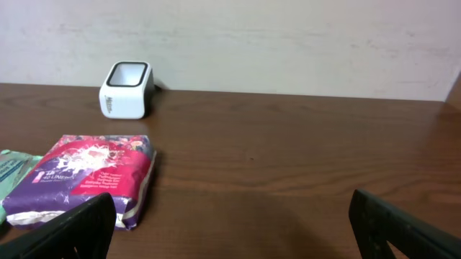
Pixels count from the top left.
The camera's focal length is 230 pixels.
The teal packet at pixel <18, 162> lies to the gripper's left.
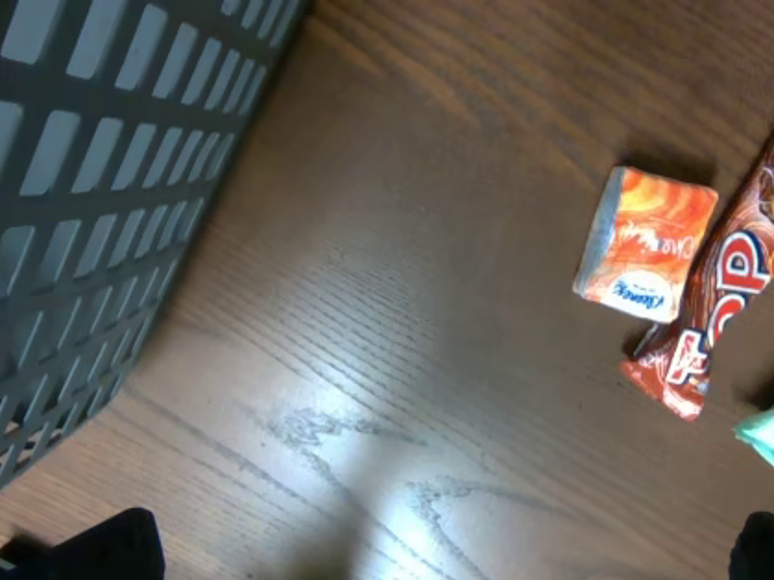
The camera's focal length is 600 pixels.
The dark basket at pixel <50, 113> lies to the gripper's left.
